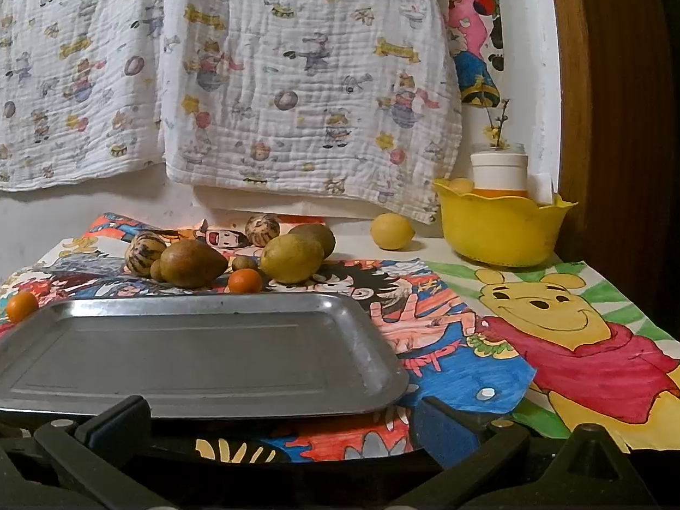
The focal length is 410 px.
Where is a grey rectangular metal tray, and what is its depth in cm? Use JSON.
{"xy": [266, 354], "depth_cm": 29.7}
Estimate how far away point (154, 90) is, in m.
0.59
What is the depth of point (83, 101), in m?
0.61
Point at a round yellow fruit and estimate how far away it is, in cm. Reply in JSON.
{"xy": [391, 229], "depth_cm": 56.6}
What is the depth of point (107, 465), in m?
0.07
